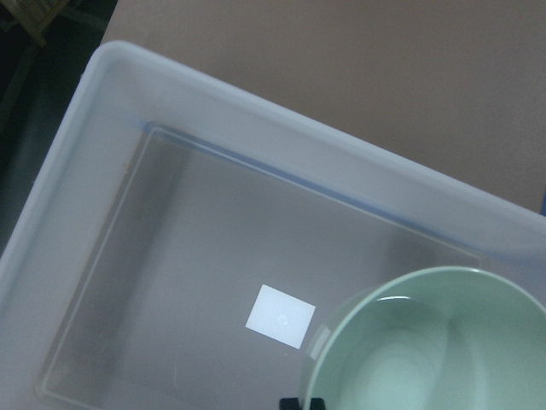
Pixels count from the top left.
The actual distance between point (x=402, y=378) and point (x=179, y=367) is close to 159 mm.
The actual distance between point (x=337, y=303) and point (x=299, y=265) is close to 43 mm.
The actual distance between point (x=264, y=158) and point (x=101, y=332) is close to 177 mm.
